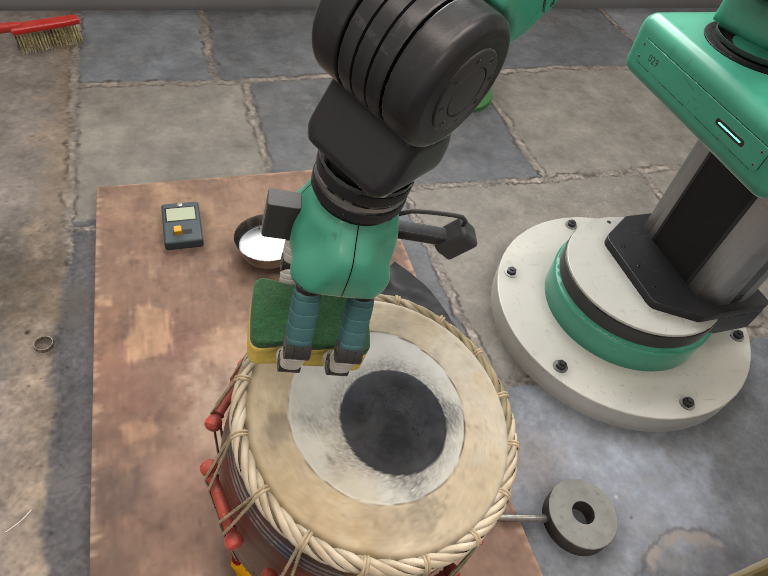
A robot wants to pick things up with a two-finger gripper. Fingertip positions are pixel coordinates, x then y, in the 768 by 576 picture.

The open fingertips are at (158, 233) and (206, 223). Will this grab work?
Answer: Yes

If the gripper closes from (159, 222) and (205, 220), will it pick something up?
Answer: Yes

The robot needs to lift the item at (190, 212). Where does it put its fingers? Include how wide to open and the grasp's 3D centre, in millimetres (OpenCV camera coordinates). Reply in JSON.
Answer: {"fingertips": [[158, 229], [206, 224]], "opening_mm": 90, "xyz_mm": [-387, -116, 1133]}

